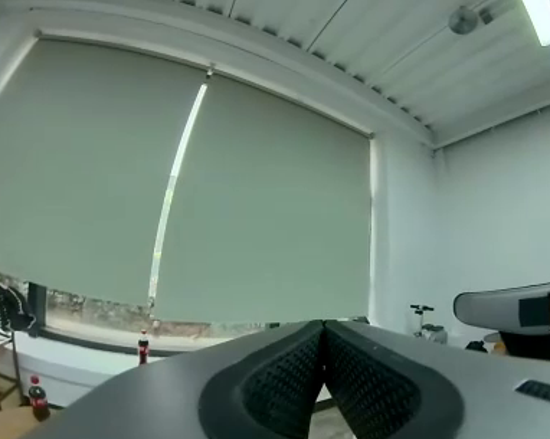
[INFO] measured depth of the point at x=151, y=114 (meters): 1.6
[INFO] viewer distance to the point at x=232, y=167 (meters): 1.8
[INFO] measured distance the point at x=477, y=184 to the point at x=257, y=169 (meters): 2.7
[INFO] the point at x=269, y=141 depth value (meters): 1.9
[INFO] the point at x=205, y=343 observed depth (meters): 1.6
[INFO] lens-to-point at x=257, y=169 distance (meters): 1.8
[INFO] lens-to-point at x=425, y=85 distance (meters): 1.8
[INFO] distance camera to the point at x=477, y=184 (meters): 2.0
